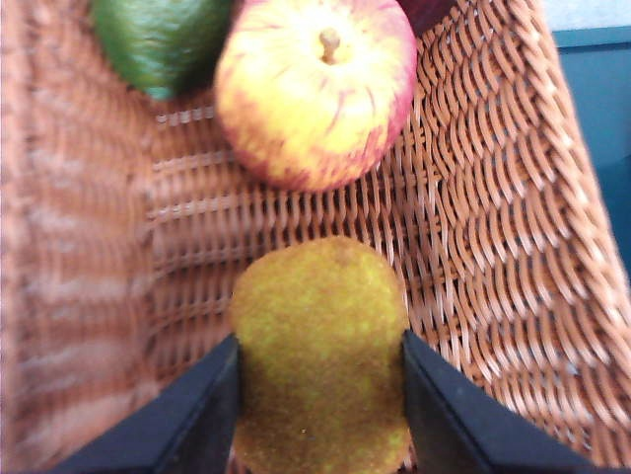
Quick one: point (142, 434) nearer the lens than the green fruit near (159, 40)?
yep
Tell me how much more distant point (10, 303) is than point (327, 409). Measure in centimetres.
about 2.4 cm
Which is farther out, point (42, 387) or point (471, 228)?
point (471, 228)
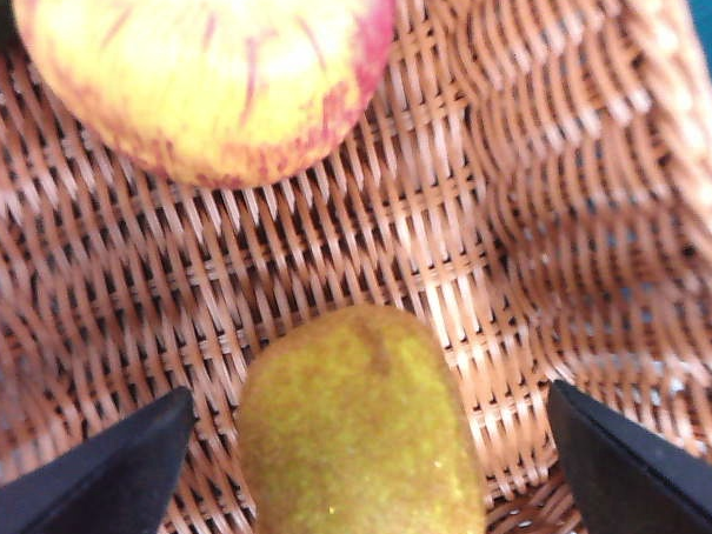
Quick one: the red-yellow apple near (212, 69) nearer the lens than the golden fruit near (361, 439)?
yep
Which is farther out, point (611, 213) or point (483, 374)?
point (483, 374)
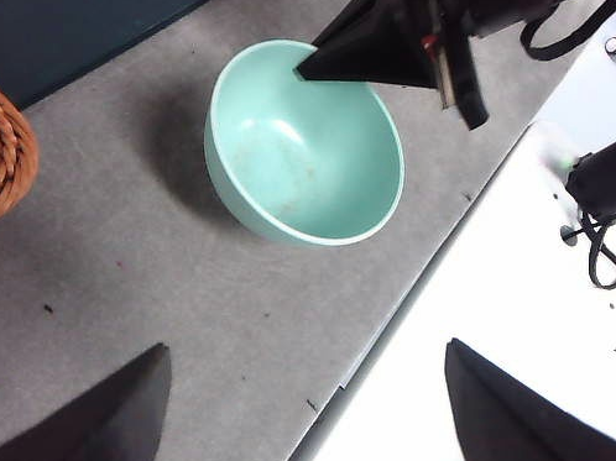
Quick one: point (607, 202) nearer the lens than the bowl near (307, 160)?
nope
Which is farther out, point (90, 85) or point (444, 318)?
point (444, 318)
